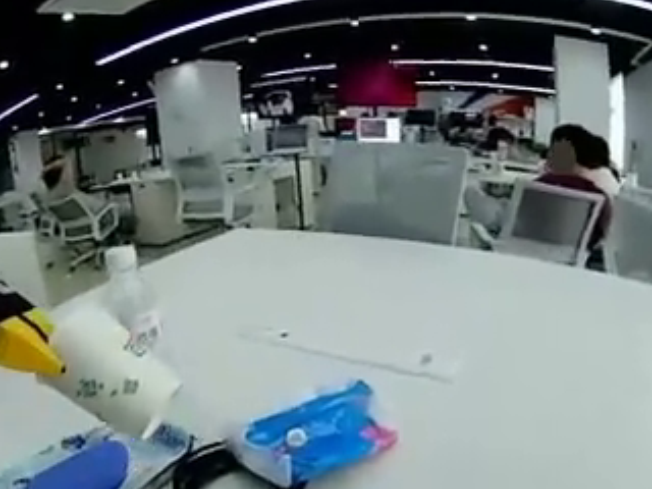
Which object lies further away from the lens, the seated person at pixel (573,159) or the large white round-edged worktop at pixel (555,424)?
The seated person is farther.
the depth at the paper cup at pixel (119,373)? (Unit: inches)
About 9.1 inches from the camera.
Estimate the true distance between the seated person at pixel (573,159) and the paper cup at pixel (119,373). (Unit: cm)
About 239.0 centimetres, straight-line.
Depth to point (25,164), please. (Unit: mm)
Somewhere near 5124 millimetres.
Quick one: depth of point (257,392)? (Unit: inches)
I'd say 18.3 inches.
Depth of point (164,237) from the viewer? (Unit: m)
That's 4.117 metres.
